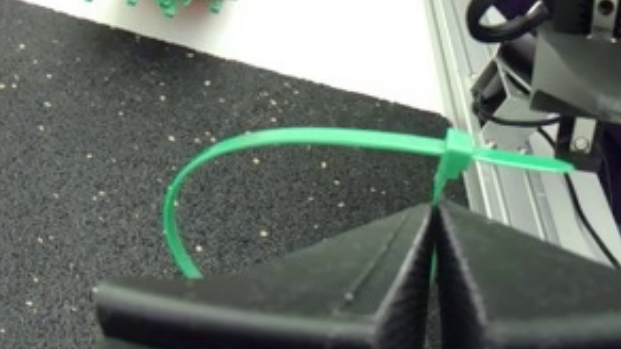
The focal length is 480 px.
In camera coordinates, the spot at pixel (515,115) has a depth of 41.7 centimeters.
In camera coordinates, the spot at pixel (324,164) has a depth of 42.2 centimeters.
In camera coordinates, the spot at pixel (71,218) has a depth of 32.5 centimeters.
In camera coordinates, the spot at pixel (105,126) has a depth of 37.5 centimeters.
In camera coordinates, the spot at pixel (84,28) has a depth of 42.1 centimeters.
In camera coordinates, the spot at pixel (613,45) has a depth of 14.9 centimeters.
